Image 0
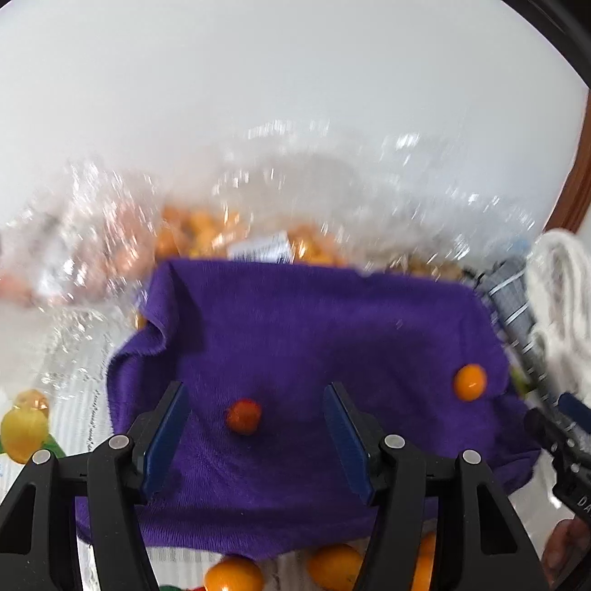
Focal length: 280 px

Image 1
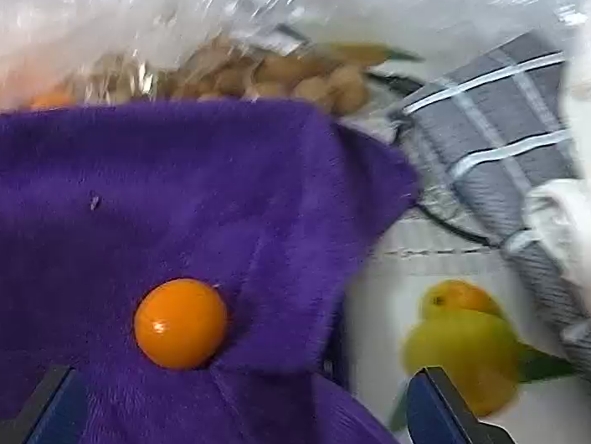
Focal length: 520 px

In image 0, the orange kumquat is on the right.
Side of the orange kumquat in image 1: left.
